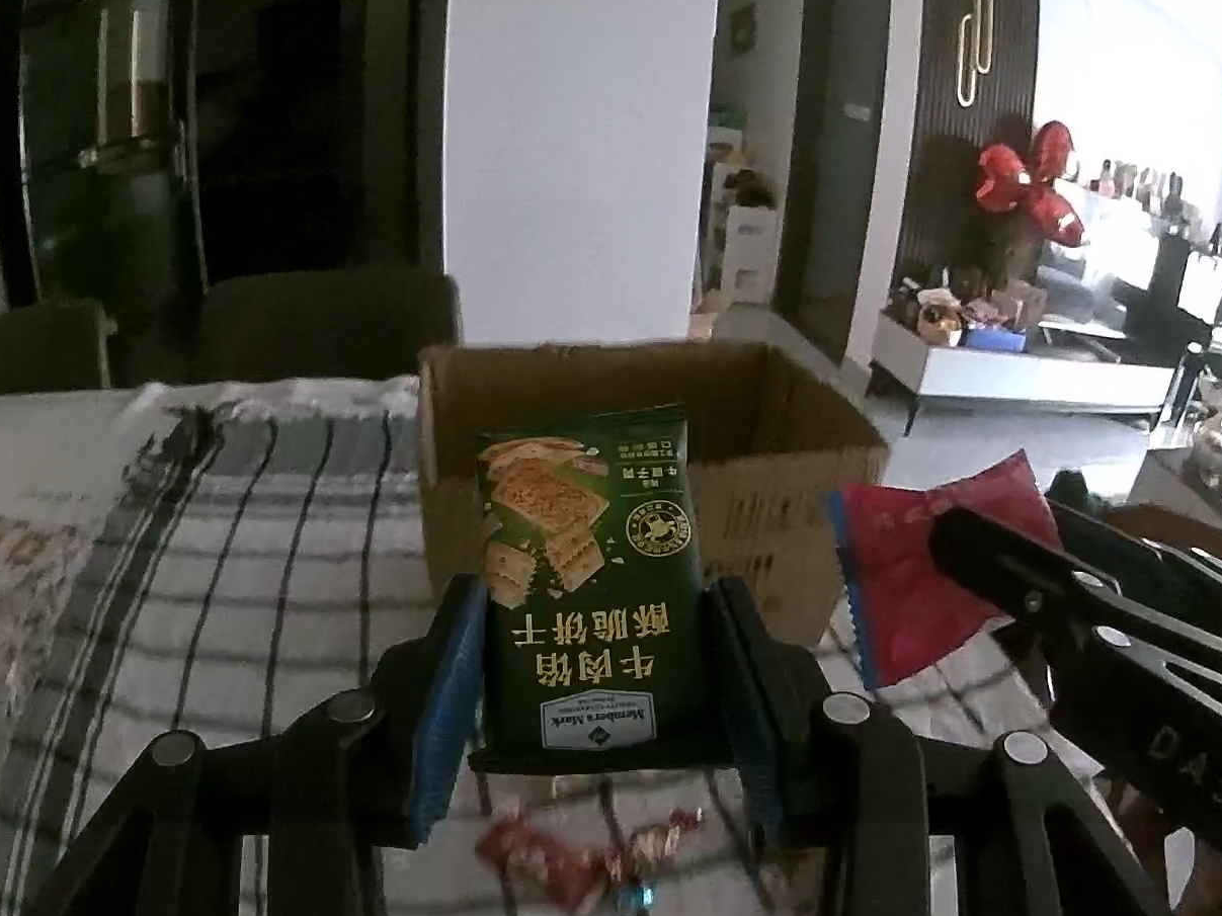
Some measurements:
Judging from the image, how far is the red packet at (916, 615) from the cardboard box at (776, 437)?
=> 270 mm.
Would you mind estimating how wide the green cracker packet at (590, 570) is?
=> 41 mm.
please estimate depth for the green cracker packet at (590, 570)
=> 119 mm.
